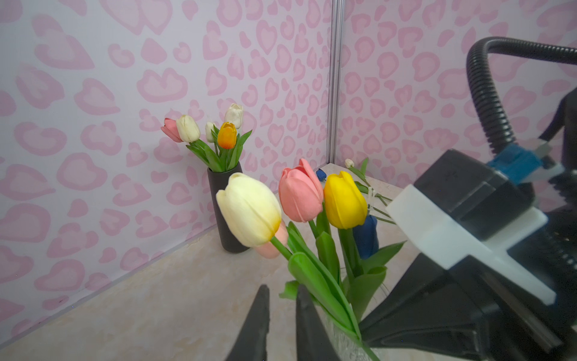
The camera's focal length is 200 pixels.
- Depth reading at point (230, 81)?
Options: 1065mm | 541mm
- 541mm
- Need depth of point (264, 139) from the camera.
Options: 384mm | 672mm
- 672mm
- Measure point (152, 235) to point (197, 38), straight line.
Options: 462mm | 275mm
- 462mm
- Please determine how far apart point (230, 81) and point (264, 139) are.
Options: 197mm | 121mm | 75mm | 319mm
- 197mm
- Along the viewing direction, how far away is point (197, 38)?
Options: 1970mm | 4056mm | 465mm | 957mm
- 465mm
